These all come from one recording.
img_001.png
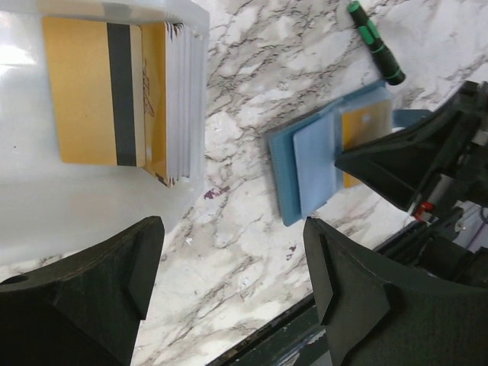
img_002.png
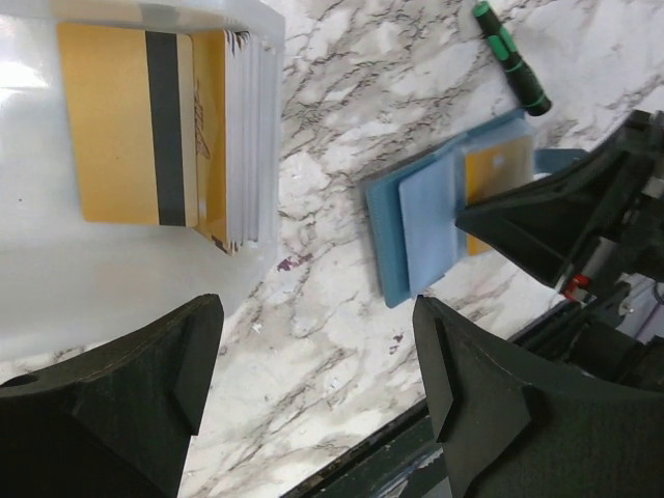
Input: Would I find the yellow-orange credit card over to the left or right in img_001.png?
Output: Left.
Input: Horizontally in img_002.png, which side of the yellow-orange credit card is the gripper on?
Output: Right.
